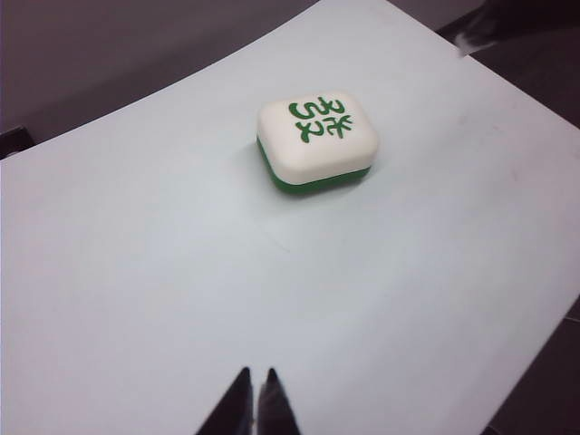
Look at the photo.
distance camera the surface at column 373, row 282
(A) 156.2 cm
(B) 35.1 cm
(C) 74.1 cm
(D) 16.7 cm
(B) 35.1 cm

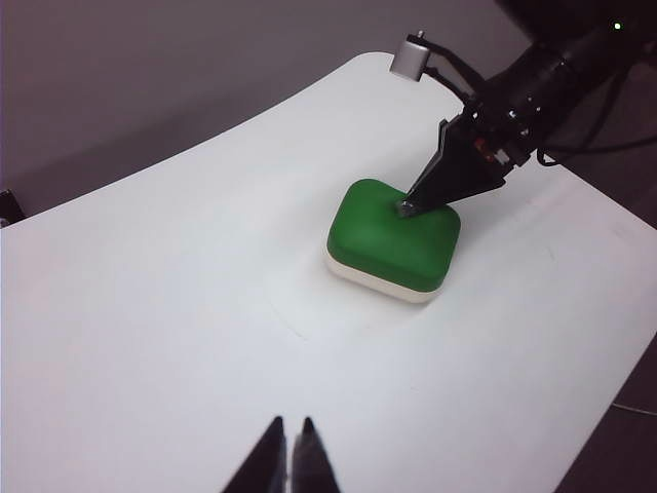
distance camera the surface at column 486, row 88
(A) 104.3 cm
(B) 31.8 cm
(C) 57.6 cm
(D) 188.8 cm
(B) 31.8 cm

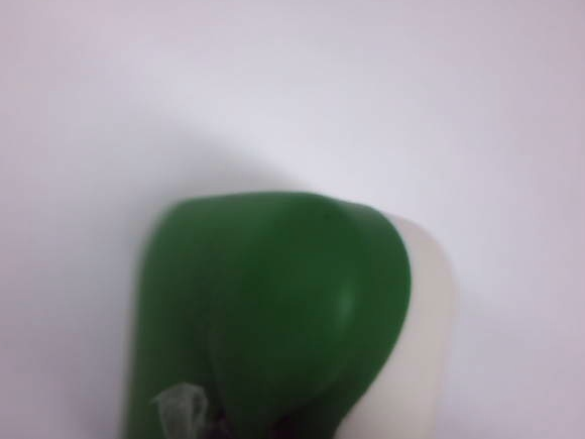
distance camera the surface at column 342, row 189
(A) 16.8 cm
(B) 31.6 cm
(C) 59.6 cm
(A) 16.8 cm

